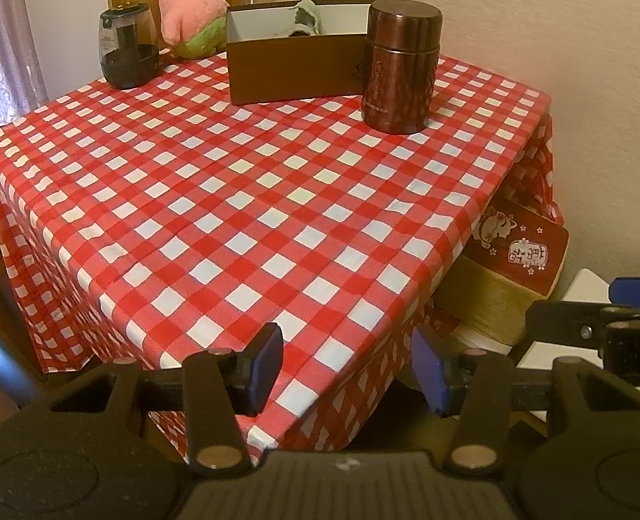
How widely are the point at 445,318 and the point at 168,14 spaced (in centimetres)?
87.5

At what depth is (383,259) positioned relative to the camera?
0.471 m

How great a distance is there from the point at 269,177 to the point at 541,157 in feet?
2.076

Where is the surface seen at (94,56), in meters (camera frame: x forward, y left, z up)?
(0.902, 0.579, 0.496)

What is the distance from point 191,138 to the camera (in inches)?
25.13

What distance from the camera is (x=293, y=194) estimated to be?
54.7 centimetres

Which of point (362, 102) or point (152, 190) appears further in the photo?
point (362, 102)

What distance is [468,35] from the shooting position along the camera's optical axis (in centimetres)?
82.1

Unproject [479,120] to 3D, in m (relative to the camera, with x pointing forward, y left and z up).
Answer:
(0.685, -0.274, 0.239)

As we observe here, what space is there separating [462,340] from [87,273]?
733 millimetres

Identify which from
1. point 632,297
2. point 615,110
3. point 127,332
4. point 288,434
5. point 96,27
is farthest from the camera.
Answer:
point 96,27

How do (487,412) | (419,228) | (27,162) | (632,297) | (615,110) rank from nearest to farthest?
(487,412)
(632,297)
(419,228)
(27,162)
(615,110)

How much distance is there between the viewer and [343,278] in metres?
0.450

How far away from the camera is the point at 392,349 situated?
572mm

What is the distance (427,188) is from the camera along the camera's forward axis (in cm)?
55.5

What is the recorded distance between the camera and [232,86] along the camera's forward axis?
67.7cm

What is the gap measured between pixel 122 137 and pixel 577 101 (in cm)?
87.9

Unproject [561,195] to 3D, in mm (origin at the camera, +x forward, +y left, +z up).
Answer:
(903, -566, 144)

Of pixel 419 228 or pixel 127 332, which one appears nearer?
pixel 127 332

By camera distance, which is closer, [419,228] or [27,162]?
[419,228]

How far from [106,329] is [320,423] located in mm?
263

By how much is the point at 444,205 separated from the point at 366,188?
0.102 meters

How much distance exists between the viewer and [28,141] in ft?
2.077
